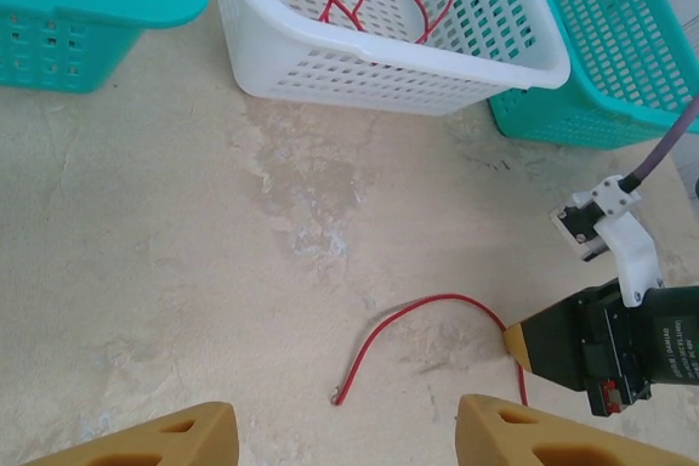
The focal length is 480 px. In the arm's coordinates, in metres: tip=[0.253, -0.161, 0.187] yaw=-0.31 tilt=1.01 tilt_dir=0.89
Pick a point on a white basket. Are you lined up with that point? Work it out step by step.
White basket: pixel (498, 41)
Where the gripper would land, going straight down: (164, 450)
Offset right in the image: about 0.197 m
Offset up in the image: about 0.309 m
Image right, in the arm's axes = (cos(yaw), sin(yaw)) = (cos(-0.31), sin(-0.31)) = (0.952, -0.305)
Image up, in the arm's axes = (-sin(yaw), cos(yaw)) = (0.305, 0.952)
Move = offset right * image right + offset up * image up = 0.197 * (0.952, -0.305) + 0.309 * (0.305, 0.952) = (0.282, 0.234) m
Target = tip + move = (0.253, -0.161) + (0.282, 0.234) = (0.535, 0.073) m
Length of the move = sqrt(0.282^2 + 0.234^2) = 0.366 m
Lined up (within 0.02 m)? 0.366 >= 0.02, so no
